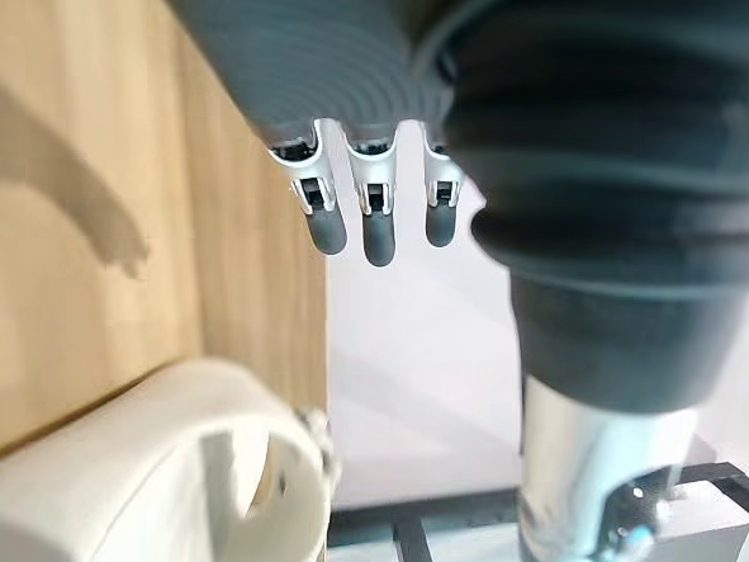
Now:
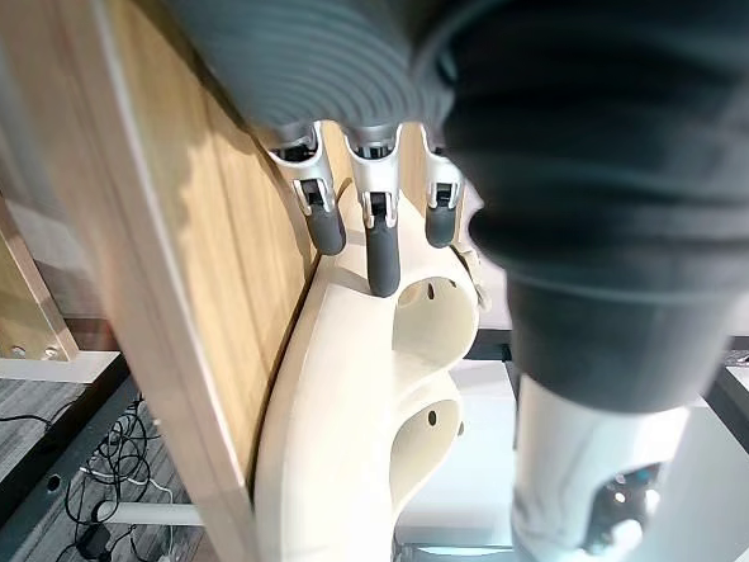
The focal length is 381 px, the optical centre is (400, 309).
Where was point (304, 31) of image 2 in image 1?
moved
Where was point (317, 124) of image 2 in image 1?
on the gripper
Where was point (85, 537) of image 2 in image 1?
out of view
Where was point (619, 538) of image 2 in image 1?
on the gripper
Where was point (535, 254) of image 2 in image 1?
on the gripper
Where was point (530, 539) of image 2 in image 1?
on the gripper
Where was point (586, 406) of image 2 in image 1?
on the gripper
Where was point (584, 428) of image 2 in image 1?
on the gripper
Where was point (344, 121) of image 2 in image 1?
on the gripper
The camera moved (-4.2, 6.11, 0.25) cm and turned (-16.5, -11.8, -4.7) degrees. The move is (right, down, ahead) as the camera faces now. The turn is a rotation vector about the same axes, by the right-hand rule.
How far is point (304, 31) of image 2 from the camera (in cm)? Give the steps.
In image 1: it moved, so can't triangulate
Estimated depth ≈ 5.5 cm
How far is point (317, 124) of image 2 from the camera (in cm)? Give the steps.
In image 1: it moves with the camera, so can't triangulate
Estimated depth ≈ 8.3 cm
